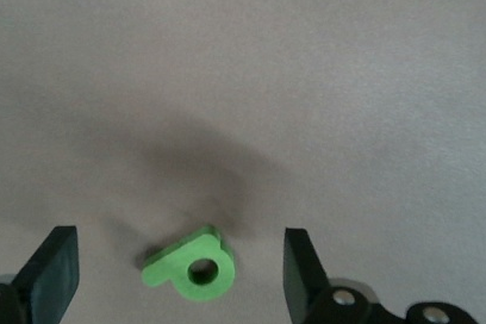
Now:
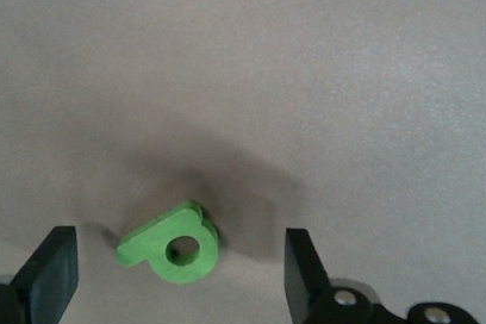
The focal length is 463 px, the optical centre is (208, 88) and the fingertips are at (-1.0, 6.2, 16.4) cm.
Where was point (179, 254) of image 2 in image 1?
[199, 275]
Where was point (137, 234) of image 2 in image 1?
[161, 256]
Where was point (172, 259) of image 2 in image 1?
[193, 279]
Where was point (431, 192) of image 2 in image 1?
[426, 190]
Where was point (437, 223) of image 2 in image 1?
[433, 220]
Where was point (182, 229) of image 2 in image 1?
[203, 252]
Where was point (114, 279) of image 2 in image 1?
[138, 295]
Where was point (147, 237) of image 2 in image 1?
[170, 260]
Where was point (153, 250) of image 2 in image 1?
[175, 271]
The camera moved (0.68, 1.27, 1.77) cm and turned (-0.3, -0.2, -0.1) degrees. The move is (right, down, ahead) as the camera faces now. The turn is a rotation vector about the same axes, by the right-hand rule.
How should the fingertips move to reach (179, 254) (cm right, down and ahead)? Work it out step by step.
Match in image 1: (199, 275)
Lens distortion: small
Corrected for the turn = (199, 275) rotated by (0.3, 0.2, 0.1) degrees = (200, 272)
Parallax in x = 200 - 179 = 21 px
Pixels from centre = 200 - 208 = -8 px
Depth = (focal length · move right - pixels from centre · move ahead) / parallax = (463 · 0.68 - (-8) · 1.77) / 21 = (314.84 - (-14.16)) / 21 = 329 / 21 = 15.7 cm
Right of the camera = (x - centre x) · depth / focal length = (179 - 208) · 15.7 / 463 = -1.0 cm
Down from the camera = (y - centre y) · depth / focal length = (254 - 88) · 15.7 / 463 = 5.6 cm
From the fingertips = (right, down, depth) - fingertips = (-1.0, 5.6, 15.7) - (-1.0, 6.2, 16.4) = (0.0, -0.6, -0.7) cm
Between the fingers? yes
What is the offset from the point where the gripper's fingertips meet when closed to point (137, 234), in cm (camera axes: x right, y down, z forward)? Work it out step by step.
Match in image 1: (161, 256)
Lens distortion: small
Corrected for the turn = (161, 256) rotated by (0.3, 0.2, 0.1) degrees = (162, 253)
Parallax in x = 162 - 137 = 25 px
Pixels from centre = 162 - 208 = -46 px
Depth = (focal length · move right - pixels from centre · move ahead) / parallax = (463 · 0.68 - (-46) · 1.77) / 25 = (314.84 - (-81.42)) / 25 = 396.26 / 25 = 15.9 cm
Right of the camera = (x - centre x) · depth / focal length = (137 - 208) · 15.9 / 463 = -2.4 cm
Down from the camera = (y - centre y) · depth / focal length = (234 - 88) · 15.9 / 463 = 5.0 cm
From the fingertips = (right, down, depth) - fingertips = (-2.4, 5.0, 15.9) - (-1.0, 6.2, 16.4) = (-1.4, -1.2, -0.5) cm
Between the fingers? maybe
